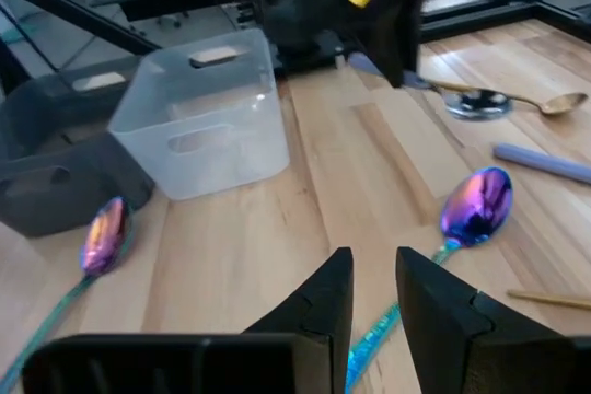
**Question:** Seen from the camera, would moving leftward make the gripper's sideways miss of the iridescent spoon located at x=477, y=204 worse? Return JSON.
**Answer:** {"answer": "yes"}

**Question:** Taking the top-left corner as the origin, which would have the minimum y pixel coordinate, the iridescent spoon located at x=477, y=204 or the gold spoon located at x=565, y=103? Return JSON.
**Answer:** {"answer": "the gold spoon"}

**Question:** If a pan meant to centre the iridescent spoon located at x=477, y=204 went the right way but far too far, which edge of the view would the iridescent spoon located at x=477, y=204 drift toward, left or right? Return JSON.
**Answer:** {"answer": "left"}

